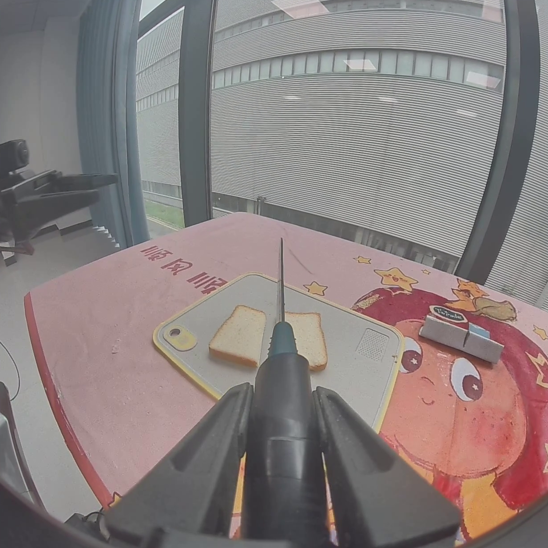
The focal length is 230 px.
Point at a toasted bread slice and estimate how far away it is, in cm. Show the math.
Position in the image: (236, 343)
Opposite edges: (218, 328), (262, 340)
Apparent span = √((262 - 218)² + (340 - 328)²) = 46 px
Actual span ≈ 5.0 cm
Distance = focal length · actual span / apparent span = 230 · 5.0 / 46 = 25.0 cm
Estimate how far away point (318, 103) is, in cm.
82.8
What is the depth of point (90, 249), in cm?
209.2
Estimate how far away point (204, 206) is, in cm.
139.5
